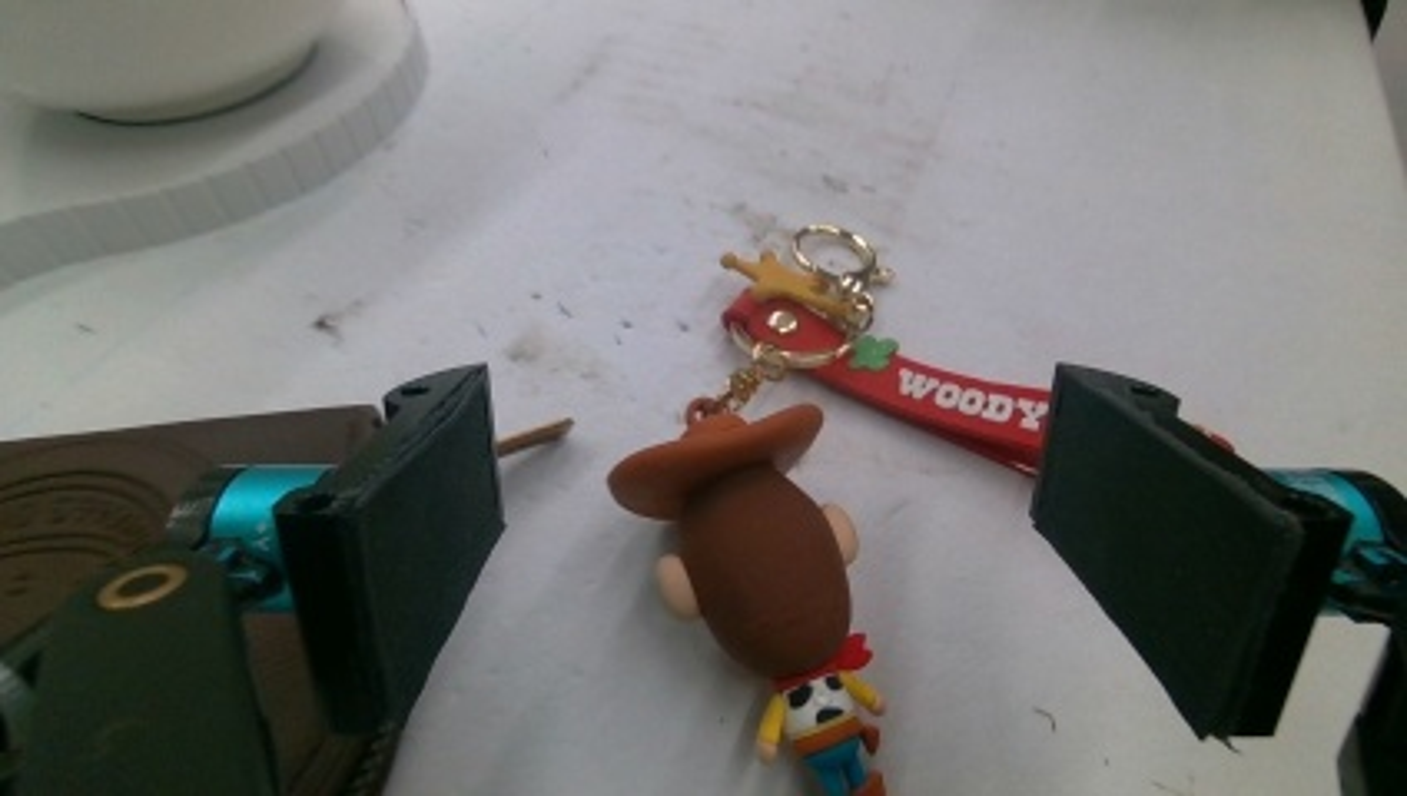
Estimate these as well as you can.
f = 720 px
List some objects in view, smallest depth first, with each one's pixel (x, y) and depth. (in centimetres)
- Woody keychain: [758, 558]; 11.5 cm
- dark brown leather object: [74, 505]; 11.6 cm
- Woody keychain: [821, 323]; 17.4 cm
- white round base: [77, 187]; 18.7 cm

